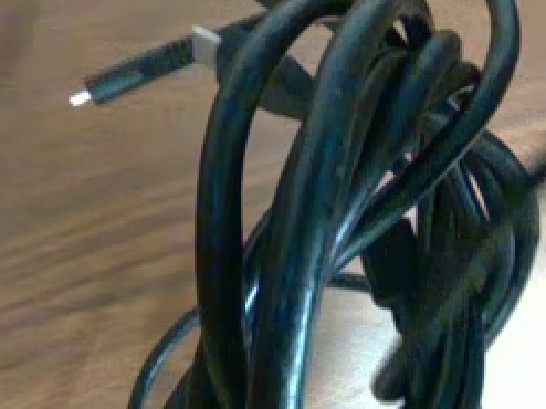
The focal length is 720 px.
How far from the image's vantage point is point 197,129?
0.291 meters

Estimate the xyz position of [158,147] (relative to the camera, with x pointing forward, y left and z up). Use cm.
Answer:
(28.3, 4.5, 2.2)

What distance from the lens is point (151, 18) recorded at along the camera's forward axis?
0.953 ft

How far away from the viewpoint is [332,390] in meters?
0.296

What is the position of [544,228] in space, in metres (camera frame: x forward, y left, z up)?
(0.356, -0.136, -0.012)

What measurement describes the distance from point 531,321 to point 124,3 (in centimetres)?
23.6

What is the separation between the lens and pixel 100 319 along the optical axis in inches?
10.36

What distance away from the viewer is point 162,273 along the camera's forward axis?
27.6 centimetres

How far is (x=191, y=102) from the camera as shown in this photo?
0.957ft

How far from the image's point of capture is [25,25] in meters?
0.270

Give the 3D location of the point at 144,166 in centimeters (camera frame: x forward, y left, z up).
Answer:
(28.0, 5.0, 1.4)

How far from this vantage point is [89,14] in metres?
0.281

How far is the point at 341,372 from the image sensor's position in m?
0.299
